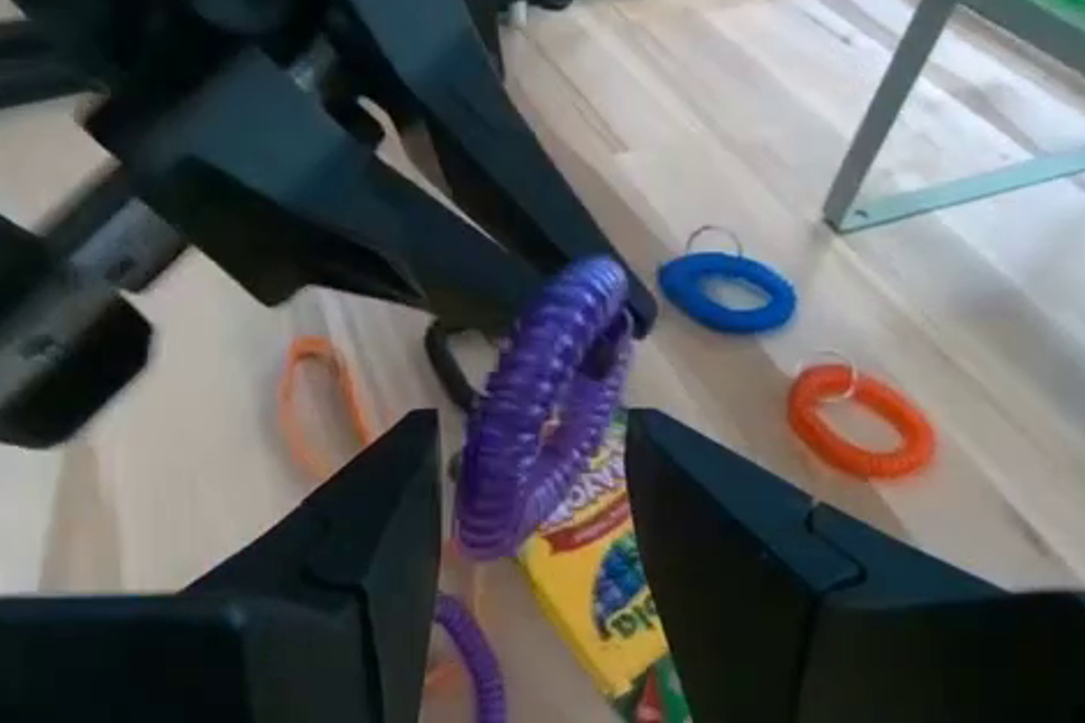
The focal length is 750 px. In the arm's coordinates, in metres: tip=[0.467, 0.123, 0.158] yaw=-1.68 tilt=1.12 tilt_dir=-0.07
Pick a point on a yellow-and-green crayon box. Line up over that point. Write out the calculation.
Yellow-and-green crayon box: at (582, 562)
Spot straight below the gripper: (549, 430)
Gap right in the picture ≈ 0.013 m
Gap up in the picture ≈ 0.049 m (as if seen from straight overhead; perspective puts the point's pixel below the landing spot)
Picture right, in the arm's axes = (cos(yaw), sin(yaw)) = (cos(-1.68), sin(-1.68)) = (-0.109, -0.994)
Picture up, in the arm's axes = (-sin(yaw), cos(yaw)) = (0.994, -0.109)
Move = gap right · picture right + gap up · picture up = 0.013 · (-0.109, -0.994) + 0.049 · (0.994, -0.109) = (0.047, -0.018) m
New position = tip + move = (0.467, 0.123) + (0.047, -0.018) = (0.514, 0.105) m
Length of the move = √(0.047² + (-0.018)²) = 0.050 m
Already lined up (within 0.02 m)? 0.050 ≥ 0.02, so no
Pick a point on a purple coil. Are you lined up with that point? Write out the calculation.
Purple coil: at (566, 354)
Spot straight below the gripper: (549, 430)
Gap right in the picture ≈ 0.003 m
Gap up in the picture ≈ 0.003 m
Picture right, in the arm's axes = (cos(yaw), sin(yaw)) = (cos(-1.68), sin(-1.68)) = (-0.109, -0.994)
Picture up, in the arm's axes = (-sin(yaw), cos(yaw)) = (0.994, -0.109)
Move = gap right · picture right + gap up · picture up = 0.003 · (-0.109, -0.994) + 0.003 · (0.994, -0.109) = (0.003, -0.003) m
New position = tip + move = (0.467, 0.123) + (0.003, -0.003) = (0.470, 0.120) m
Length of the move = √(0.003² + (-0.003)²) = 0.004 m
Lined up (within 0.02 m)? 0.004 < 0.02, so yes
